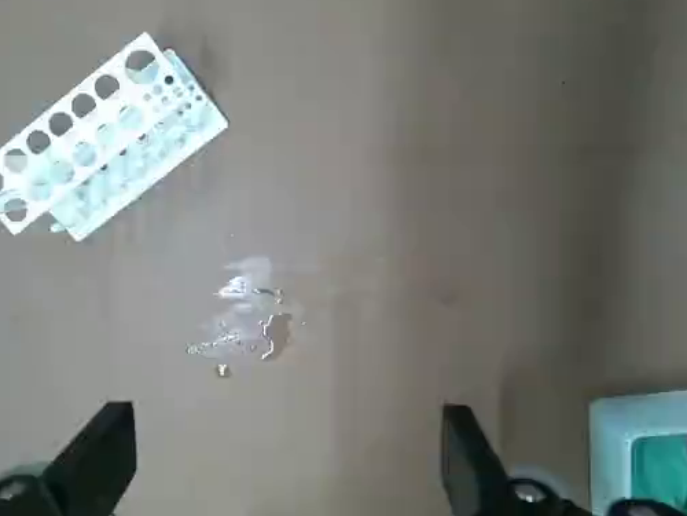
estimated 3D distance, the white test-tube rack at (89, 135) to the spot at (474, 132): 39.3 cm
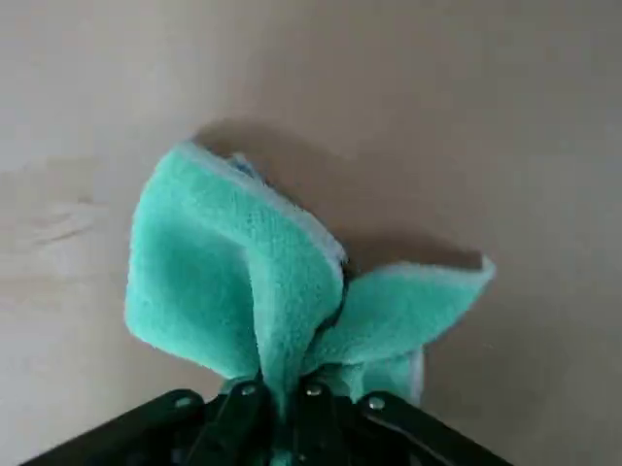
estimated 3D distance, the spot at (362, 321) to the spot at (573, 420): 12.7 cm
